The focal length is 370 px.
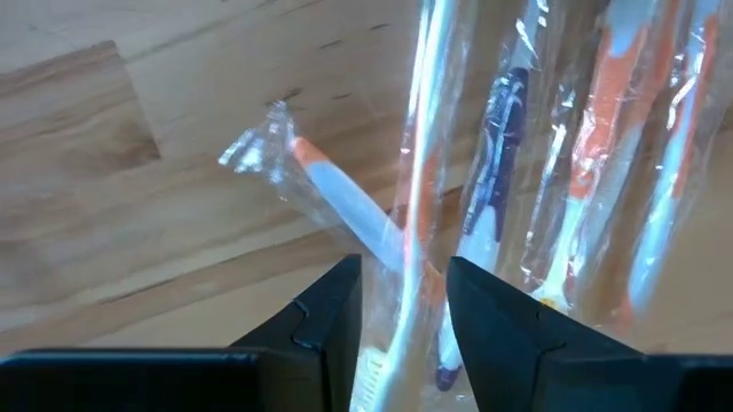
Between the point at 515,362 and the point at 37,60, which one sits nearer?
the point at 515,362

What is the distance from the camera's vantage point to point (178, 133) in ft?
0.436

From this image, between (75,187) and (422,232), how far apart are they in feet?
0.420

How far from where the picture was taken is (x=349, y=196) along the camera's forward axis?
135 mm

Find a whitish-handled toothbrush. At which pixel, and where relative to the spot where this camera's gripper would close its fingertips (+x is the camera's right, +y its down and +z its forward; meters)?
(415,172), offset (0.006, -0.032, 0.023)

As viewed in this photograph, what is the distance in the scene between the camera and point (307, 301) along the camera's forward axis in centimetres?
7.3

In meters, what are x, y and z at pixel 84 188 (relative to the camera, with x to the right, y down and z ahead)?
(-0.104, -0.008, 0.135)

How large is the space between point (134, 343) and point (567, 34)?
20.0 centimetres

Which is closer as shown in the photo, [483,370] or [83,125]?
[483,370]

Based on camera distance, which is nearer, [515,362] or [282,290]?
[515,362]

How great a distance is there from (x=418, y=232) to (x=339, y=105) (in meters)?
0.054

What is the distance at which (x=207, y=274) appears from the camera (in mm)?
143

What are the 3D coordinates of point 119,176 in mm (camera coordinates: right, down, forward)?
(-91, -12, 135)

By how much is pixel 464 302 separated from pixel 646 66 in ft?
0.360

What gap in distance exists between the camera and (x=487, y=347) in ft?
0.247

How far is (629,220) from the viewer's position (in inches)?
5.50

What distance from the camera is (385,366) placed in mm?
142

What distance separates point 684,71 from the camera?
127 millimetres
